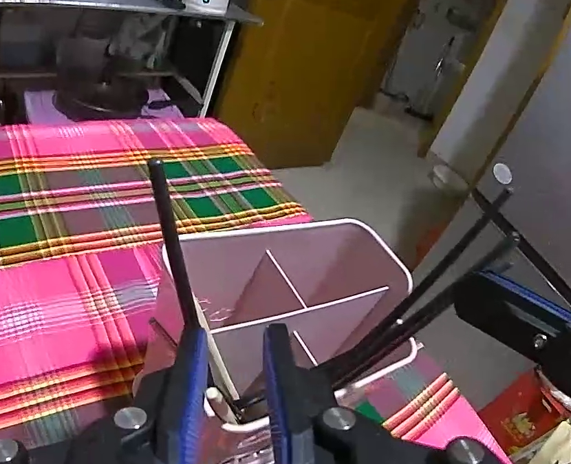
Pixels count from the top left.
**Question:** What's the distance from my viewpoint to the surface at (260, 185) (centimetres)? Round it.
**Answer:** about 54 cm

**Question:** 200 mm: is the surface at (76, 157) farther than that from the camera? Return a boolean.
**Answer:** true

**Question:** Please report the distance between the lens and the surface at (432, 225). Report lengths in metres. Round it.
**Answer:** about 2.29 m

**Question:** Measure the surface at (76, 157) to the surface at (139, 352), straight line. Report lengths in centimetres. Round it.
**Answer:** about 27 cm

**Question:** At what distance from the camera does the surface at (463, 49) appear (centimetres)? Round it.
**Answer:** about 357 cm

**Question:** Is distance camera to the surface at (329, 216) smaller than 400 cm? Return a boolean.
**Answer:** true

